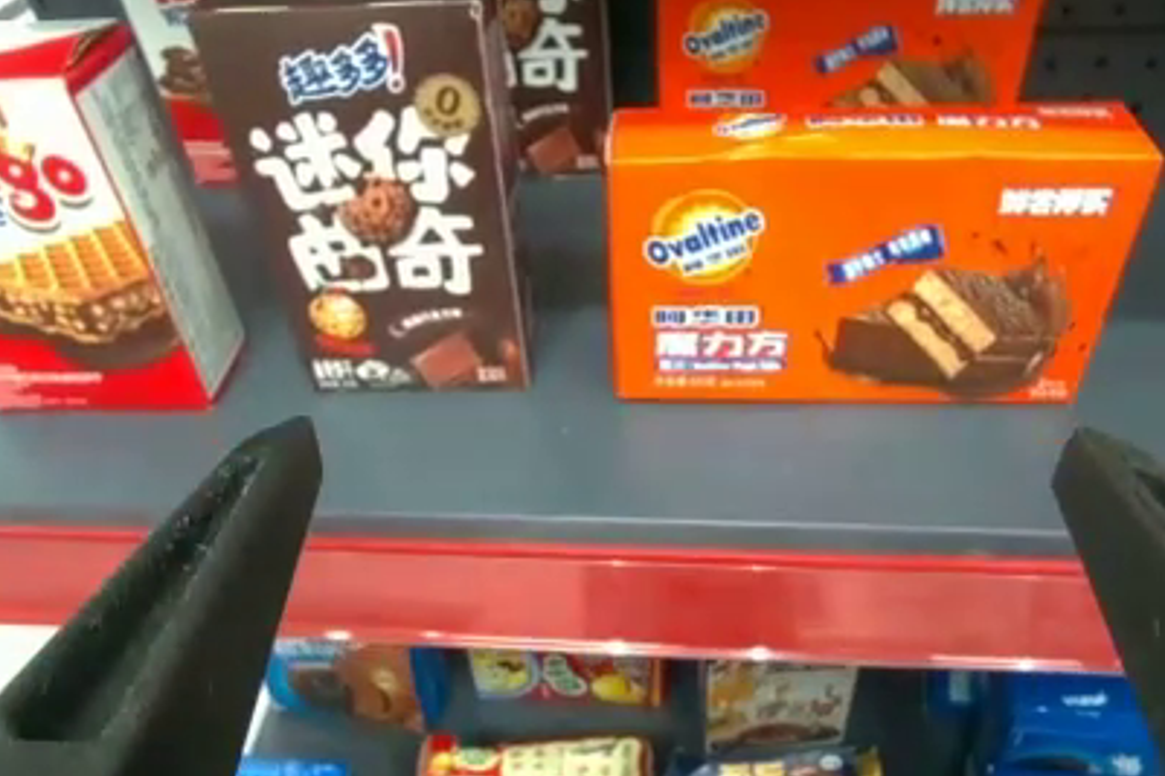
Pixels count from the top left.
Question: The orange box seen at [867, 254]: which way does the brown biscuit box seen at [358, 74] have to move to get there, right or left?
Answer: Right

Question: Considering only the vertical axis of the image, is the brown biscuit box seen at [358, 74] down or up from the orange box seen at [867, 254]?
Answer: Up

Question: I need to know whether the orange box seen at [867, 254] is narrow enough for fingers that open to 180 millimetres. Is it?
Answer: Yes

